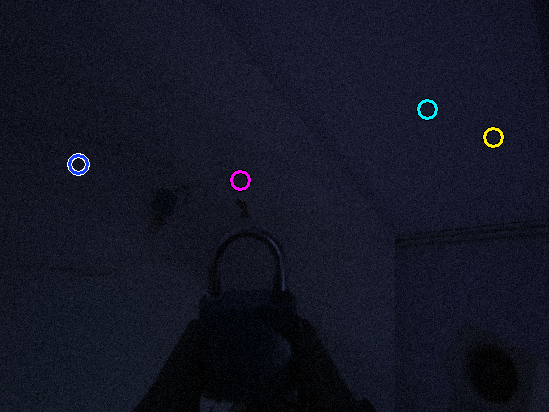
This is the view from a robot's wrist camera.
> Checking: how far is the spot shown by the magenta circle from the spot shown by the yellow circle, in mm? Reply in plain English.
Approximately 506 millimetres.
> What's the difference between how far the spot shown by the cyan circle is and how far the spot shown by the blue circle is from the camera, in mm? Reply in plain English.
Around 265 millimetres deeper.
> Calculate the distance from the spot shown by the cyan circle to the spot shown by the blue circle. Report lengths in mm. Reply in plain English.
That's roughly 580 millimetres.
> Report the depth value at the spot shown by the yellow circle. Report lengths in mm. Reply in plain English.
About 501 millimetres from the camera.
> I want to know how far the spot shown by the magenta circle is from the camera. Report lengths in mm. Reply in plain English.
It's about 374 millimetres away.
